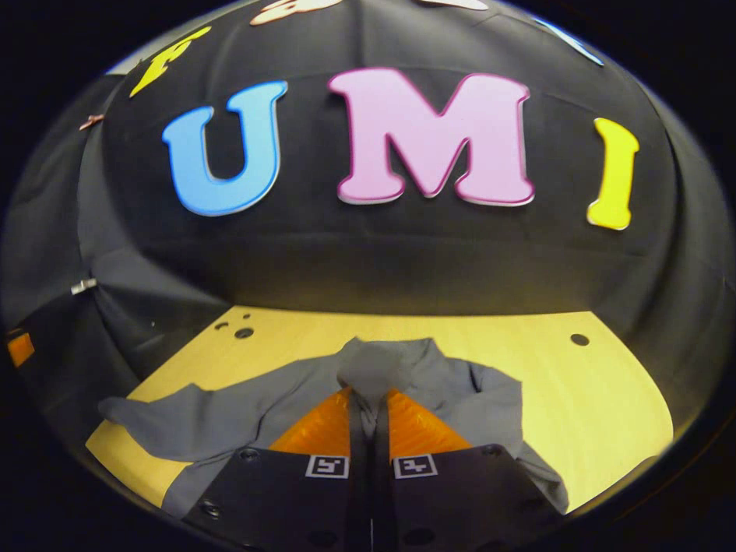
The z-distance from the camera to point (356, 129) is 35.7 centimeters.
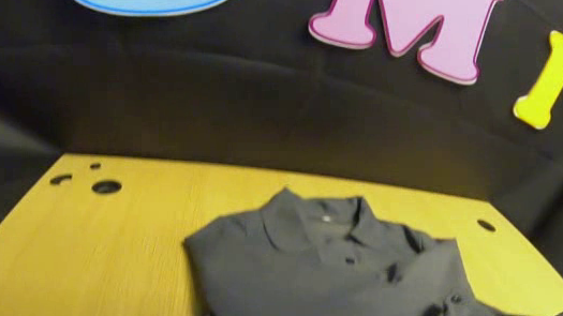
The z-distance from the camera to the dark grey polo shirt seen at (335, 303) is 36.5 centimeters.
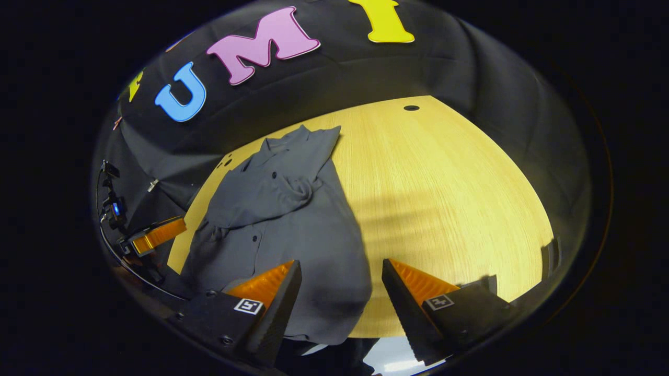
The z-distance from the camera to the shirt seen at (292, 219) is 29.3 centimeters.
